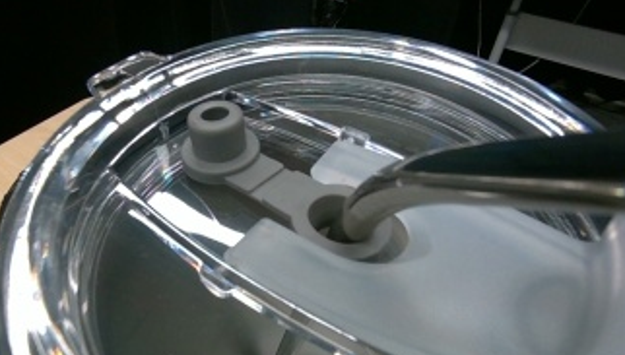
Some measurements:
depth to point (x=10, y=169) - 0.48 metres
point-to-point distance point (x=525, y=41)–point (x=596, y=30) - 0.27 metres
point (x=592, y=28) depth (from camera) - 1.74 metres
